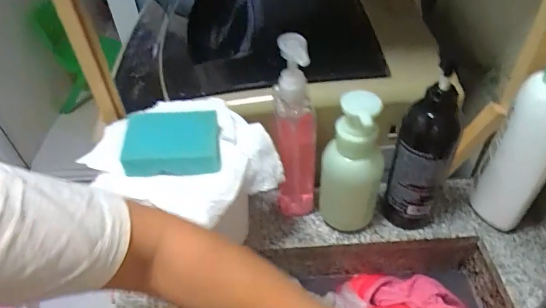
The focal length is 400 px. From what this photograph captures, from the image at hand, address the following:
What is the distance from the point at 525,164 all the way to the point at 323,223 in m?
0.256

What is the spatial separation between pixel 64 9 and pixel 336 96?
1.066 feet

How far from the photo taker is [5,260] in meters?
0.230

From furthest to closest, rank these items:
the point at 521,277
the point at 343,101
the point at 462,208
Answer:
the point at 462,208, the point at 521,277, the point at 343,101

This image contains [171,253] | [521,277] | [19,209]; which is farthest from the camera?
[521,277]

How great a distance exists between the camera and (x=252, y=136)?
451 mm

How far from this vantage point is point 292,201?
56.3 cm

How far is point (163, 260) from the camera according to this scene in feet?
1.045

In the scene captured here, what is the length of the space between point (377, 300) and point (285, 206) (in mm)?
187

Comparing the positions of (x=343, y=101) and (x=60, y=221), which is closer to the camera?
(x=60, y=221)

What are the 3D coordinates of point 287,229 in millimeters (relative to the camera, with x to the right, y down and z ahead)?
(19, 104, 547)

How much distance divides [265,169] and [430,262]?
314 millimetres

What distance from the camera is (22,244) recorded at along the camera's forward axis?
0.236 metres

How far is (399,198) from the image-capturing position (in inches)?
19.73

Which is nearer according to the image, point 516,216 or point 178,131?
point 178,131

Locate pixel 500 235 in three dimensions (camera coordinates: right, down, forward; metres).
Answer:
(0.303, 0.109, 0.527)

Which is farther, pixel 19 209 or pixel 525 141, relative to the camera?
pixel 525 141

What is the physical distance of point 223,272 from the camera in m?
0.330

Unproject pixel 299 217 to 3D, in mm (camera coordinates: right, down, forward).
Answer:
(37, 89, 558)

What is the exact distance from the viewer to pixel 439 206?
0.557 meters

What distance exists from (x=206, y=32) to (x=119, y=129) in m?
0.577

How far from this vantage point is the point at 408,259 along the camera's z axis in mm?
576

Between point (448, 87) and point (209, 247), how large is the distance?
0.947ft
